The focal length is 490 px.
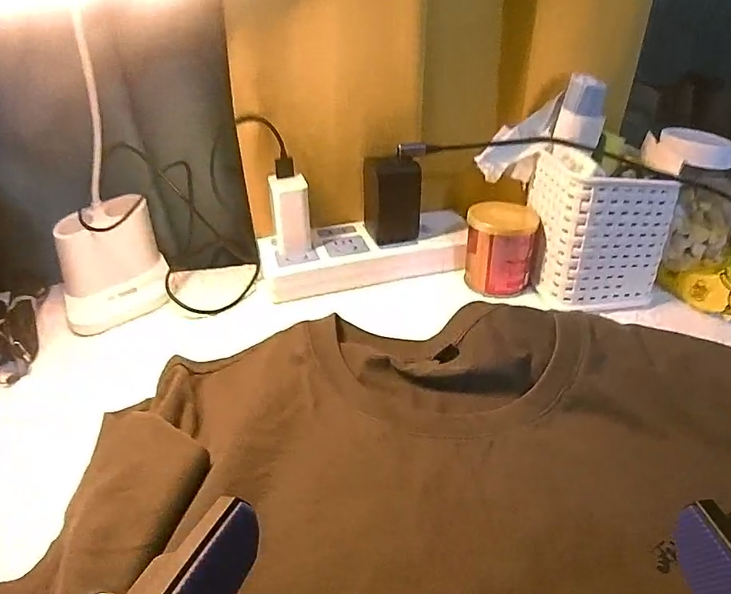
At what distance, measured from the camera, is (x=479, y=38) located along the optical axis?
37.2cm

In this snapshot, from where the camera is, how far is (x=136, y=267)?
1.340 ft

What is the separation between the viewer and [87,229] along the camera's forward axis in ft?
1.201

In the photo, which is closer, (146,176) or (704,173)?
(704,173)

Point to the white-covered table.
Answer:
[42,411]

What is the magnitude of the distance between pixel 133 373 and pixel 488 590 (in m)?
0.274

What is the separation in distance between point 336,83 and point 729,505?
0.394 meters

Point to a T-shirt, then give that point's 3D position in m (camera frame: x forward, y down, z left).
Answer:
(473, 515), at (0.220, 0.106, -0.050)

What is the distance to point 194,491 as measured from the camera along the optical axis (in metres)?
0.233

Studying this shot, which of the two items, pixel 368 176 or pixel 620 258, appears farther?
pixel 368 176

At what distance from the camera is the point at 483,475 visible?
0.239 metres

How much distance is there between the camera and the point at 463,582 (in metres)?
0.189

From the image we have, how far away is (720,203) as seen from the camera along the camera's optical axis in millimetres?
321

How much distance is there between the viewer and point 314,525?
22.0cm

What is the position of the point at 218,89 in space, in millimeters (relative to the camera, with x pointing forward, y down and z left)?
(367, -170, 126)

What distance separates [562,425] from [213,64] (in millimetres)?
366

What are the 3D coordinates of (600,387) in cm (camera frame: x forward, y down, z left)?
(28.1, 5.5, -14.7)

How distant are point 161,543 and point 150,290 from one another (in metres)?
0.239
